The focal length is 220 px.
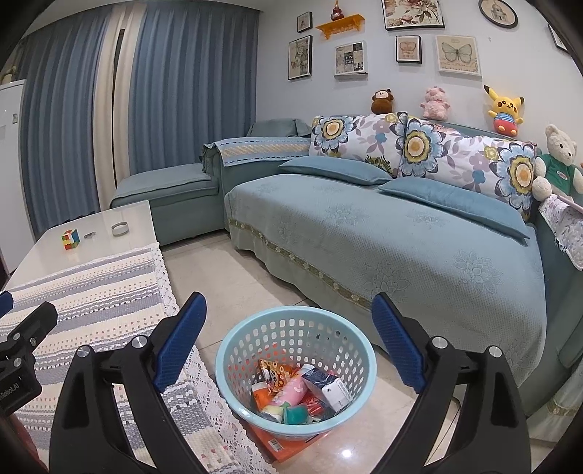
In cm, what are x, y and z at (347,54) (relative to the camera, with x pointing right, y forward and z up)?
(43.3, 126.4, 140.1)

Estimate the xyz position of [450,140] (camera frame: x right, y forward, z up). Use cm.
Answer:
(73.5, 77.5, 44.7)

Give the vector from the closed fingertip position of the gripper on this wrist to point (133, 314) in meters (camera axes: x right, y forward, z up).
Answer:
(-0.277, 0.177, -0.100)

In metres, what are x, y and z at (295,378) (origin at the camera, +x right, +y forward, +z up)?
(0.009, 0.410, -0.299)

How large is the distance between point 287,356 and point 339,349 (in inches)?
5.36

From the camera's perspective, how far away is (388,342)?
0.092 m

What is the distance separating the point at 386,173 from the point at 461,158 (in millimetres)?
419

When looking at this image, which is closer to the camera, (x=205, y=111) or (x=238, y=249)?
(x=238, y=249)

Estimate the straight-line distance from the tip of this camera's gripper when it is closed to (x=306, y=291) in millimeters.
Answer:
772

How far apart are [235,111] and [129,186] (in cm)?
160.3

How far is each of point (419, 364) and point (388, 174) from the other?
116.4cm

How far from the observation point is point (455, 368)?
2.17 inches

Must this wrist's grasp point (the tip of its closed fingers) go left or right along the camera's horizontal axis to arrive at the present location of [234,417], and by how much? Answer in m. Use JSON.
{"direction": "left", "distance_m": 0.063}

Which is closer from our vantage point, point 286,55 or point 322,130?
point 322,130

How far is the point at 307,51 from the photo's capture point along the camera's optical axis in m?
1.528

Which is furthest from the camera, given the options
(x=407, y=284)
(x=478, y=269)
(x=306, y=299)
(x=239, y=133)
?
(x=239, y=133)

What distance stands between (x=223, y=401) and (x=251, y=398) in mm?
273

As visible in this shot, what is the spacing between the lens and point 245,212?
1.124 metres

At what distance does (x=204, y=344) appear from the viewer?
70.5 centimetres

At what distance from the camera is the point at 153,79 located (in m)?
1.533

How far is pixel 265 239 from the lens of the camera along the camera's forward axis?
1.021 m

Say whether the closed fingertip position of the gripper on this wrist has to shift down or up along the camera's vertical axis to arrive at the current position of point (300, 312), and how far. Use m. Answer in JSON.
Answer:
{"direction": "down", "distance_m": 0.117}

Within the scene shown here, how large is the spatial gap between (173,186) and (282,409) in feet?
4.188

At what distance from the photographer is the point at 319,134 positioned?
136.8cm

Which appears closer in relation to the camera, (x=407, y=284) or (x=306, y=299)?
(x=407, y=284)

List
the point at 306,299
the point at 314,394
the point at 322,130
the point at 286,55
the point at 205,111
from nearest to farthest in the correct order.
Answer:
the point at 314,394 < the point at 306,299 < the point at 322,130 < the point at 286,55 < the point at 205,111

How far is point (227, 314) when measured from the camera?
2.822ft
